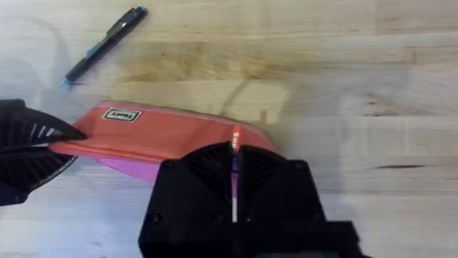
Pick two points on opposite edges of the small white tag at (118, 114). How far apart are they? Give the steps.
Real size: about 3.8 cm
Opposite edges: (104, 113), (138, 117)
Size in the image = sqrt((138 - 104)^2 + (117 - 113)^2) = 34 px
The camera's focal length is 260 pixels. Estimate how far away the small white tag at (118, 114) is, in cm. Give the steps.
Distance = focal length * real size / size in the image = 260 * 3.8 / 34 = 29.1 cm
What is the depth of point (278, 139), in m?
0.31
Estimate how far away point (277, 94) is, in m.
0.31
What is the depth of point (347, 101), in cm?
30.2
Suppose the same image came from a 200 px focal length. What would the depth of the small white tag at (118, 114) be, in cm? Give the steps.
Distance = focal length * real size / size in the image = 200 * 3.8 / 34 = 22.4 cm
